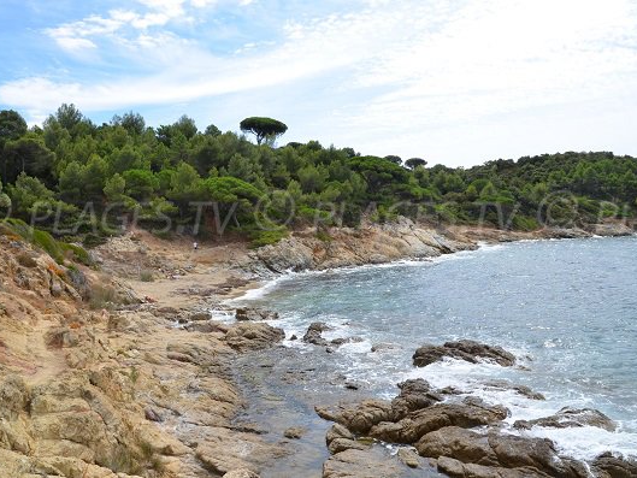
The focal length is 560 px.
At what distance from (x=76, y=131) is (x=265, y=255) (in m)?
35.5

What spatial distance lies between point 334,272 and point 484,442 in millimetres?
40928

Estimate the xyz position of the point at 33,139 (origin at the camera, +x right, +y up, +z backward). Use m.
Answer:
(-28.19, 9.87, -55.18)

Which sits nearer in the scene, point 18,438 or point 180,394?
point 18,438

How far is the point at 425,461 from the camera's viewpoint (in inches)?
564

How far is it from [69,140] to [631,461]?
214ft

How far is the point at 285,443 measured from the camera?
15448 millimetres

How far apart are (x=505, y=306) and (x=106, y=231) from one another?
3462 cm

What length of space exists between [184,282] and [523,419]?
3225 centimetres

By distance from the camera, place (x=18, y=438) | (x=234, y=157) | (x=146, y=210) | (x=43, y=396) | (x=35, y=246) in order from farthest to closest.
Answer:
(x=234, y=157), (x=146, y=210), (x=35, y=246), (x=43, y=396), (x=18, y=438)

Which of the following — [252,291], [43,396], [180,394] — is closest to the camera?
[43,396]

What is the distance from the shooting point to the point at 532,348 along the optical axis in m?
25.5

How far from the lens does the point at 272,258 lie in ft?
183

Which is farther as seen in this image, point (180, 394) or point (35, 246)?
point (35, 246)

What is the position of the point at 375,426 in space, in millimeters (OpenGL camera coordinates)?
(1635, -5437, -16325)

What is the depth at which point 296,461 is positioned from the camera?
1435 centimetres

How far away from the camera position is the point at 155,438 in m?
13.5

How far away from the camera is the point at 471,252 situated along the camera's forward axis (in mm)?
76030

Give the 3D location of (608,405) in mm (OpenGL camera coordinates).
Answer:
(9192, -5266, -17995)

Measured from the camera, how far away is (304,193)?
76978mm

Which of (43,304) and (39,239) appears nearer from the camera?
(43,304)

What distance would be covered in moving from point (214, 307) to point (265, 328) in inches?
313

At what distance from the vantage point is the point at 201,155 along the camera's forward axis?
7227 centimetres
